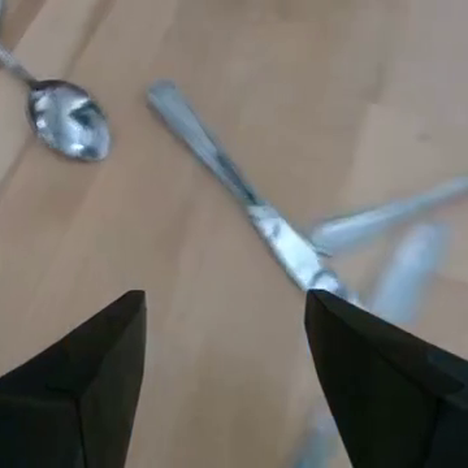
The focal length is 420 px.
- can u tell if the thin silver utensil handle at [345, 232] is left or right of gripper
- right
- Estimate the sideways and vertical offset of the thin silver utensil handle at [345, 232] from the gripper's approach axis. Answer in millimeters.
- right 78 mm; down 23 mm
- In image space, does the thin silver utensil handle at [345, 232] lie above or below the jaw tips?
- above
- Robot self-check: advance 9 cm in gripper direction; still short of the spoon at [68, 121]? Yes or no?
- yes
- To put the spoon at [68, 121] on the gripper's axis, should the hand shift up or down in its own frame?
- up
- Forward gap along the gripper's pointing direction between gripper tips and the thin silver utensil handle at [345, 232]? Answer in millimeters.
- 123 mm
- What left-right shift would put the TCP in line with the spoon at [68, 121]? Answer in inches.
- left 3.2 in
